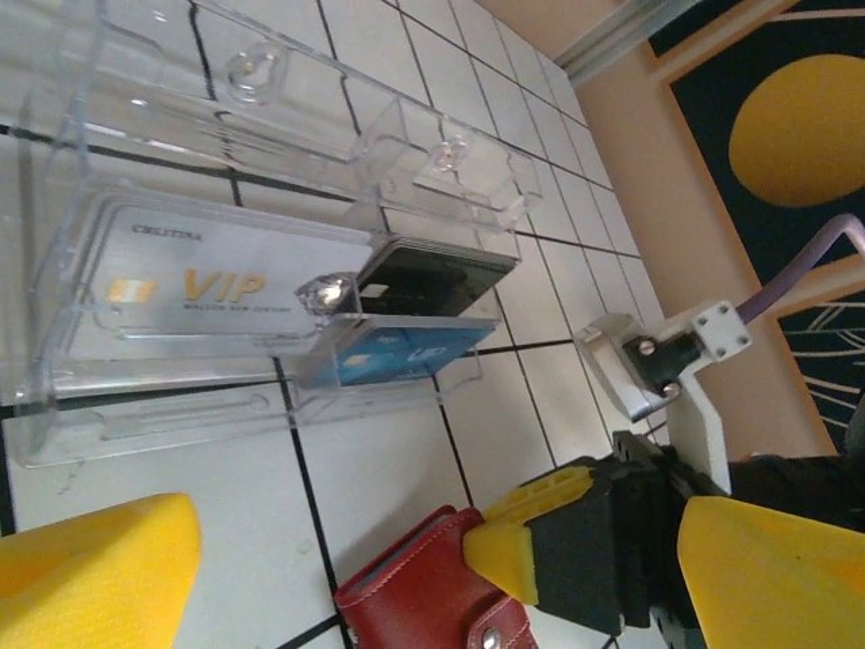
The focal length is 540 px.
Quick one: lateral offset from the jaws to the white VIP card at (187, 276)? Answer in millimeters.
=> I'd say 72 millimeters left.
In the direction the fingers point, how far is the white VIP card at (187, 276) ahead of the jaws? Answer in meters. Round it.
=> 0.07 meters forward.
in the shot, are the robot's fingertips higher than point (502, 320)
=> No.
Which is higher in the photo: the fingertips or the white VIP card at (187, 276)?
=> In the photo, the white VIP card at (187, 276) appears higher than the fingertips.
